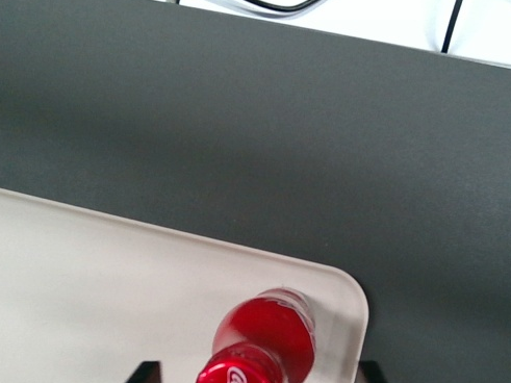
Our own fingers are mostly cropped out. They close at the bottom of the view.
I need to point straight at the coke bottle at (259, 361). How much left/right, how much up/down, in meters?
right by 0.003 metres / up by 0.015 metres
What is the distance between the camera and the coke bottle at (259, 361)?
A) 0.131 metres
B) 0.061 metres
A
